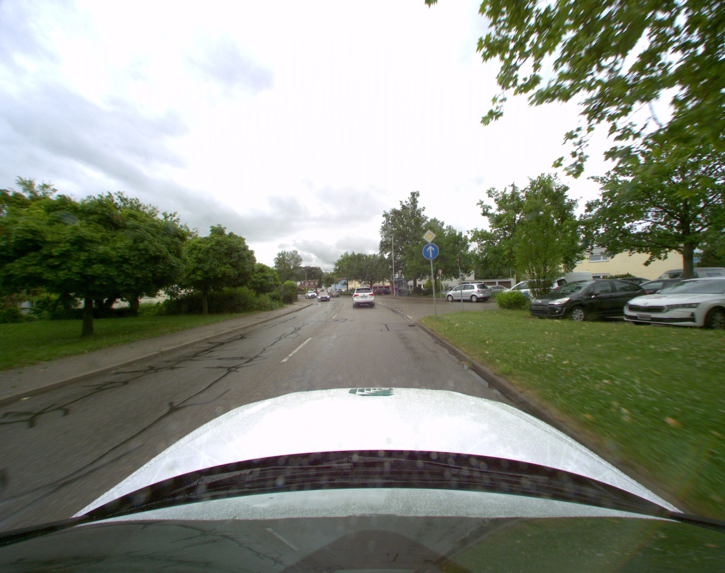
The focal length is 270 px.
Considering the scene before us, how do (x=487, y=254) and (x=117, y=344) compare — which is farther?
(x=487, y=254)

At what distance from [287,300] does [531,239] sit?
26523mm

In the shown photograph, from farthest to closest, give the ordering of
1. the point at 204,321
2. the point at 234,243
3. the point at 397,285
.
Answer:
the point at 397,285 > the point at 234,243 > the point at 204,321

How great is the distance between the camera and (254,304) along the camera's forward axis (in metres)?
20.0

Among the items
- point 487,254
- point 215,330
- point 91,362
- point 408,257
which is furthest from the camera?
point 408,257

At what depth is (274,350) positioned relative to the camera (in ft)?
22.9

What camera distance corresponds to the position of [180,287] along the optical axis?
15.8 m

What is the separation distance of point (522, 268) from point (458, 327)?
714cm

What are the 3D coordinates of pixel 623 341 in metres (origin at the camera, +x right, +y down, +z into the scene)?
(4.71, 1.02, 5.00)

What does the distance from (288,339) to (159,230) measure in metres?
6.63

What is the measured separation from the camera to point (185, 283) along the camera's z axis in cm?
1436

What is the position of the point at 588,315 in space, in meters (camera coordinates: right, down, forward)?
(7.57, 1.04, 9.29)

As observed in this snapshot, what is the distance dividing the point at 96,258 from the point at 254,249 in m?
9.57

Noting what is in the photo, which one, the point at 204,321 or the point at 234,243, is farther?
the point at 234,243

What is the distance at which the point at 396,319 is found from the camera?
40.7 feet

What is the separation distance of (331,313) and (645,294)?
14566mm

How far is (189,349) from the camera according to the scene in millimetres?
7714

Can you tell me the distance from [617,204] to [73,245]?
25.2m

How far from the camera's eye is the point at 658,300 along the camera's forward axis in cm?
725

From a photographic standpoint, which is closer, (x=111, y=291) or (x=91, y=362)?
(x=91, y=362)

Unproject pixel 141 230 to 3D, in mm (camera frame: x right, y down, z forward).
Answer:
(-7656, -1810, 9209)

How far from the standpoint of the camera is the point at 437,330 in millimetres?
8277

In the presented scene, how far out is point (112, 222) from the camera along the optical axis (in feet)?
30.2
